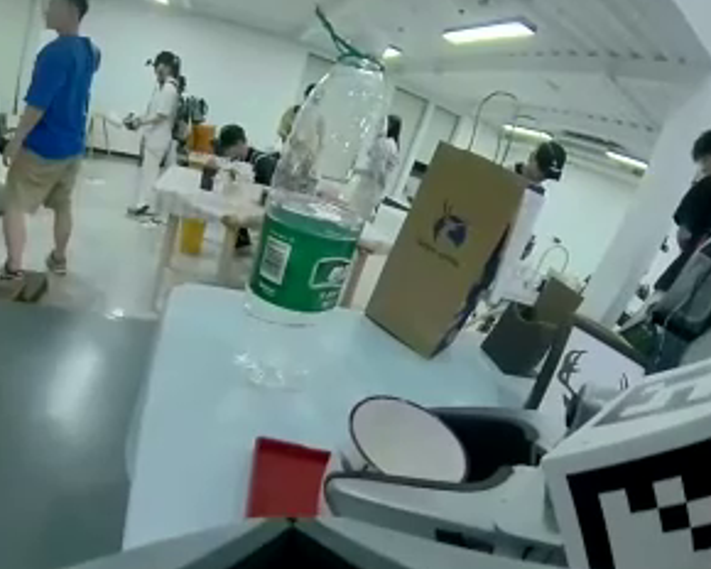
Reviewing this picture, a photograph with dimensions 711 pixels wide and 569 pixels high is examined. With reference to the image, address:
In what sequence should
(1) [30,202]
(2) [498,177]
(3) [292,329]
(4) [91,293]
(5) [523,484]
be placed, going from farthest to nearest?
(4) [91,293]
(1) [30,202]
(2) [498,177]
(3) [292,329]
(5) [523,484]

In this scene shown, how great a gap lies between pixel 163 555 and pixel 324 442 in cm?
25.2

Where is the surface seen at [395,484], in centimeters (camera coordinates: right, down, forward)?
(2.1, 9.1, 15.7)

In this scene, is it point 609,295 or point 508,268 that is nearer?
point 508,268

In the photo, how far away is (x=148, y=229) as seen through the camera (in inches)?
114.14

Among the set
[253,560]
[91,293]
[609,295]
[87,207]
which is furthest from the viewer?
[87,207]

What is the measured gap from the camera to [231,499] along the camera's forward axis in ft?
0.70

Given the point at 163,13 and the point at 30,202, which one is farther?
the point at 163,13

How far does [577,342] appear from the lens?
1.567ft

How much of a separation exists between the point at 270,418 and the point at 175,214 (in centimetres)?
164.5

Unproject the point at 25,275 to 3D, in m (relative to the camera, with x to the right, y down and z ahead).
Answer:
(-1.763, -0.102, 1.534)

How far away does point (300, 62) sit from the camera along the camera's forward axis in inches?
195.80

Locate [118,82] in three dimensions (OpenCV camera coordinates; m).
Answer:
(-2.998, -2.820, 4.067)

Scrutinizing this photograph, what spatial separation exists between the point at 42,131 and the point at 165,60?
1969mm

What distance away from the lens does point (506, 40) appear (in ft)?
11.28

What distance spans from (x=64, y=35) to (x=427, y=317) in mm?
2146

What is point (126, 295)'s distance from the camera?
1885mm

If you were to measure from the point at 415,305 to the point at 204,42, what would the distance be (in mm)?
5553

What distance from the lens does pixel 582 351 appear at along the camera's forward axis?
0.47m

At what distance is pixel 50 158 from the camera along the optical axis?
1.43 metres

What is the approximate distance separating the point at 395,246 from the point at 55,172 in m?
1.92

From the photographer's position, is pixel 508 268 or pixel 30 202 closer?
pixel 508 268

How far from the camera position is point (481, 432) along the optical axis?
222 millimetres
